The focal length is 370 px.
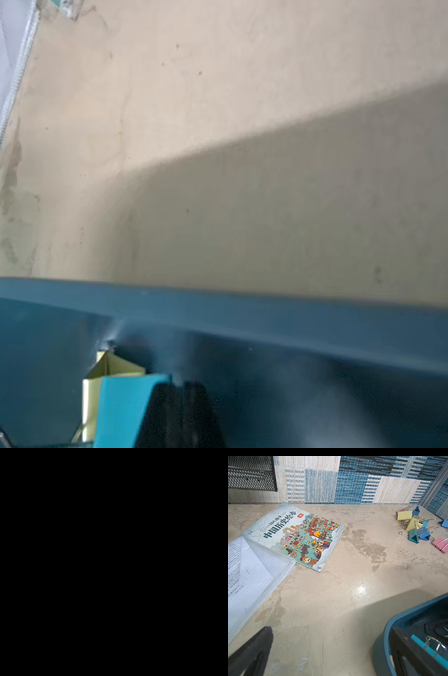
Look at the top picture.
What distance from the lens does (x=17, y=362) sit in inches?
6.08

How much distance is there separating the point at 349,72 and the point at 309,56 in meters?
0.014

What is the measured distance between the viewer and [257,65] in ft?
0.430

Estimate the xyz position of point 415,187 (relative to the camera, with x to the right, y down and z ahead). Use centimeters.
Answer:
(4.8, -0.9, 10.2)

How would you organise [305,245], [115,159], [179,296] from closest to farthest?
[179,296] → [305,245] → [115,159]

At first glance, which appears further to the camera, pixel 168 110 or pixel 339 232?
pixel 168 110

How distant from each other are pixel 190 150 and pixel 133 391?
0.282ft

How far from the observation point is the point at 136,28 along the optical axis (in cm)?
17.7

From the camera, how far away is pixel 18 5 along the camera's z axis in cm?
27.3

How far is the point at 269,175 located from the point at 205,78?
0.159ft

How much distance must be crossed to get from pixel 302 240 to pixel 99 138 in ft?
0.422

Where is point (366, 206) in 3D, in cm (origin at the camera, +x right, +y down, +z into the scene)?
(3.8, -0.5, 10.9)

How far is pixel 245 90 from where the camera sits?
13.4cm

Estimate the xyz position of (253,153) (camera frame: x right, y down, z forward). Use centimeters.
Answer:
(1.0, -2.3, 13.2)

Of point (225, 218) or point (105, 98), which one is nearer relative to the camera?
point (225, 218)

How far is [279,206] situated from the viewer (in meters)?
0.126

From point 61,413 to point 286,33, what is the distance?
0.177m

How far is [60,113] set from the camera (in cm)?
22.8

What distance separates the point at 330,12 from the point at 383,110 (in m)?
0.034

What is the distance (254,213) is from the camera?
13.2cm

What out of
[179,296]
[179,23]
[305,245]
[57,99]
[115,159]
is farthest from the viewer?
[57,99]

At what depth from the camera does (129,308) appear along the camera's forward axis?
0.069 m

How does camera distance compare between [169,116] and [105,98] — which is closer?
[169,116]
